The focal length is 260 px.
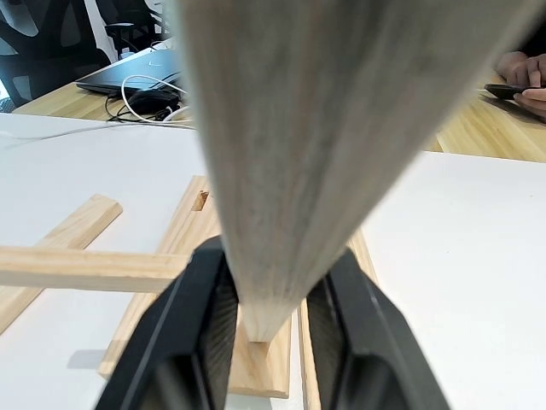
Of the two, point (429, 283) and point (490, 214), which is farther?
point (490, 214)

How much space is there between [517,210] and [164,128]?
0.49m

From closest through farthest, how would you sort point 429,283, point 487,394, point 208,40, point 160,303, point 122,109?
1. point 208,40
2. point 160,303
3. point 487,394
4. point 429,283
5. point 122,109

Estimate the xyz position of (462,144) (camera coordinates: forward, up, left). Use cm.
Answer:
(39.1, 11.4, -28.7)

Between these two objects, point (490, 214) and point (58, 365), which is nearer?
point (58, 365)

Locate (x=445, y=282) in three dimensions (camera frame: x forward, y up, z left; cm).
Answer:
(23.7, -5.6, -15.8)

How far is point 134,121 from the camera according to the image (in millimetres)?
439

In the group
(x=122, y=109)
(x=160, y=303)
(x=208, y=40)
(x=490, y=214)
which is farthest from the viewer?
(x=122, y=109)

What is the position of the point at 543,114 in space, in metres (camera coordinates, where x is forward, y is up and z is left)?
(0.448, 0.188, -0.479)

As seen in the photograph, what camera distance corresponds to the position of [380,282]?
0.780 feet

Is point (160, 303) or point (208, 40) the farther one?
point (160, 303)

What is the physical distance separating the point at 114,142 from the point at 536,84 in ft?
2.52

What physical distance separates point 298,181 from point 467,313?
248 mm

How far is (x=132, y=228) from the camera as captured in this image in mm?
279

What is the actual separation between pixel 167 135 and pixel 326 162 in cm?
42.1

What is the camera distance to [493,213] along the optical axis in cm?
29.0

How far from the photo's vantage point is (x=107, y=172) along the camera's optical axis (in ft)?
1.13

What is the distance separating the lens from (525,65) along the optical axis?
20.66 inches

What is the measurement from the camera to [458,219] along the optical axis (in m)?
0.29

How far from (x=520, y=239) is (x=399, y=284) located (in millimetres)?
148

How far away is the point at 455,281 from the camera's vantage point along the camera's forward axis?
0.24 m

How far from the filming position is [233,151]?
0.04 metres

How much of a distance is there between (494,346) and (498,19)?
25.2 cm
